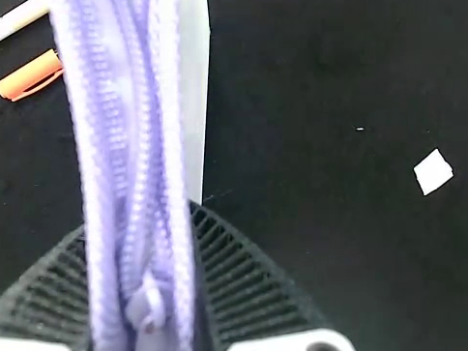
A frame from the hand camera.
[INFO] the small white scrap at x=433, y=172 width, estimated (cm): 2.3
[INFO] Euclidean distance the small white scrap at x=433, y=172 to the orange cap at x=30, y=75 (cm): 26.1
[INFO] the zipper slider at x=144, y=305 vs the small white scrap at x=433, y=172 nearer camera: zipper slider
